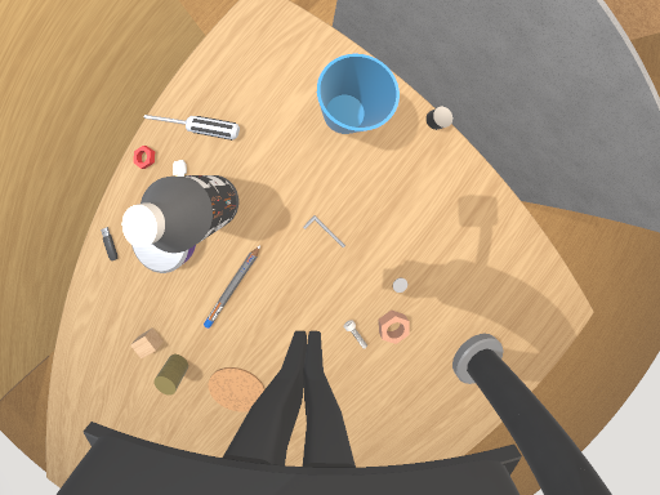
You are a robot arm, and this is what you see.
The photo places the cup @ (357,93) at a depth of 0.313 m.
Relative to the camera, the plug @ (179,168) sits at a depth of 0.329 m.
The coin @ (400,285) lies at roughly 0.392 m from the camera.
Between the nut @ (397,331) and the bottle @ (181,212), the object deeper in the scene is the nut.
distance from the hex key @ (325,228) to the coin @ (400,285) is roughly 0.127 m
Going straight from the cup @ (357,93) to the nut @ (397,331) covers 0.315 m.
The surface at (511,35) is at a depth of 0.352 m.
